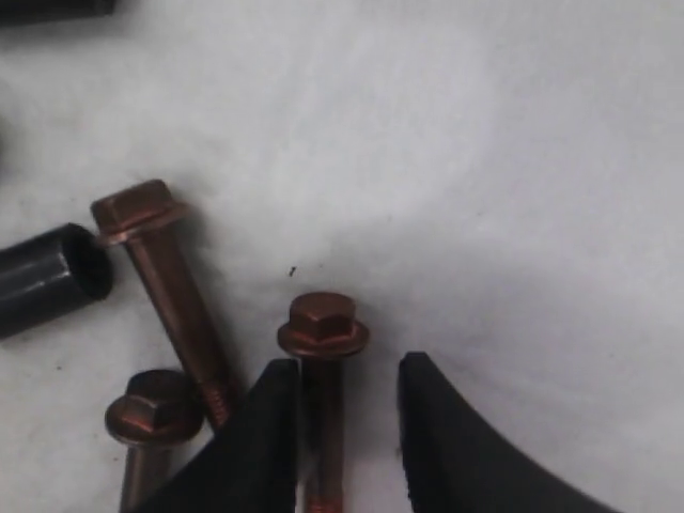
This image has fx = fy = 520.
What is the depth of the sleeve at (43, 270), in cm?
9.9
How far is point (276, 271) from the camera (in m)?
0.120
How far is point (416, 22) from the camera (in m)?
0.114
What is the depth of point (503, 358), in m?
0.127
